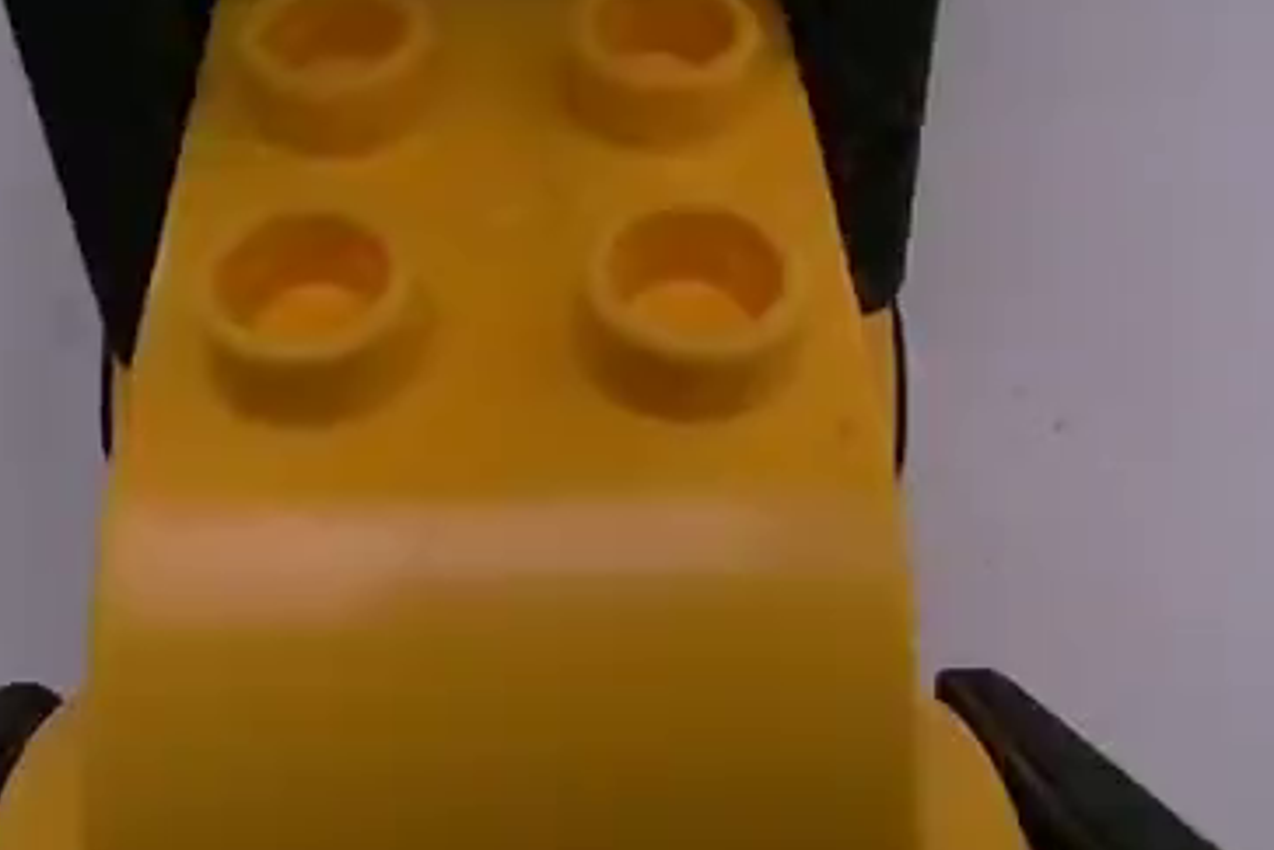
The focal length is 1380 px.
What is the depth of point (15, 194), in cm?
15.0
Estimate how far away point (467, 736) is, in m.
0.05
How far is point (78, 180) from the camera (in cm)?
7.2
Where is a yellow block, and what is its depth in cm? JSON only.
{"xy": [495, 718], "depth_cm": 5.4}
